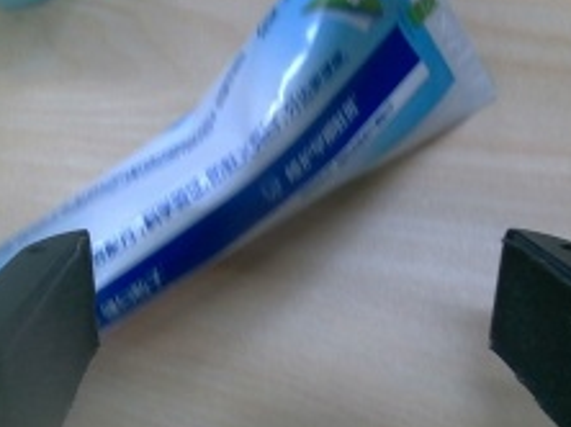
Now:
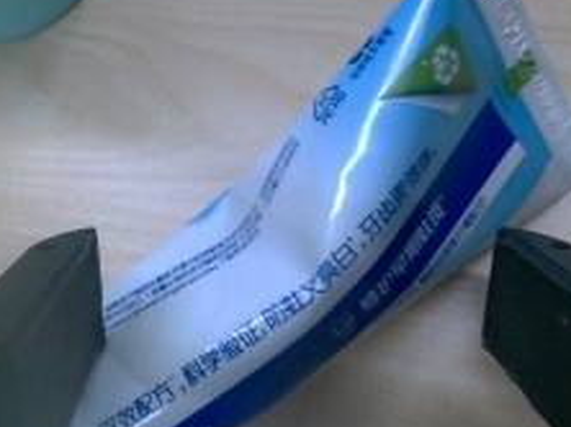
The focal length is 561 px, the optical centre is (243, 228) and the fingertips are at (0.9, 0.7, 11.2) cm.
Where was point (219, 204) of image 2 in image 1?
[187, 116]
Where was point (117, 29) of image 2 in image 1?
out of view
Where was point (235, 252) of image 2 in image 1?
[194, 146]
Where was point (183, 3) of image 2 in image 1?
out of view
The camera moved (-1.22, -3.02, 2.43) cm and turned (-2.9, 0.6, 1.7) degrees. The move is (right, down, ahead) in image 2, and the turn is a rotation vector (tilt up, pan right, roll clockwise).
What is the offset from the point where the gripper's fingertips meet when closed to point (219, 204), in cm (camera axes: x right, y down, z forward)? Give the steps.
Match in image 1: (187, 116)
Lens distortion: small
With the camera's turn undone = (187, 116) rotated by (2.9, -0.6, -1.7) degrees = (177, 88)
Disparity in y = 88 - 204 = -116 px
Pixels from centre = 88 - 228 = -140 px
Depth = (focal length × move down - pixels from centre × move ahead) / disparity = (561 × (-3.02) - (-140) × 2.43) / (-116) = (-1694.22 - (-340.2)) / (-116) = -1354.02 / (-116) = 11.7 cm
Right of the camera = (x - centre x) × depth / focal length = (219 - 243) × 11.7 / 561 = -0.5 cm
Down from the camera = (y - centre y) × depth / focal length = (204 - 228) × 11.7 / 561 = -0.5 cm
Offset = (right, down, depth) - fingertips = (-0.5, -0.5, 11.7) - (0.9, 0.7, 11.2) = (-1.4, -1.2, 0.5) cm
Between the fingers? maybe
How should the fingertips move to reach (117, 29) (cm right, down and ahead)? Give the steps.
Match in image 1: out of view, so can't triangulate
Depth ≈ 16.2 cm
Right of the camera = (x - centre x) × depth / focal length = (117 - 243) × 16.2 / 561 = -3.6 cm
Down from the camera = (y - centre y) × depth / focal length = (29 - 228) × 16.2 / 561 = -5.7 cm
Offset = (right, down, depth) - fingertips = (-3.6, -5.7, 16.2) - (0.9, 0.7, 11.2) = (-4.5, -6.4, 5.0) cm
Between the fingers? no
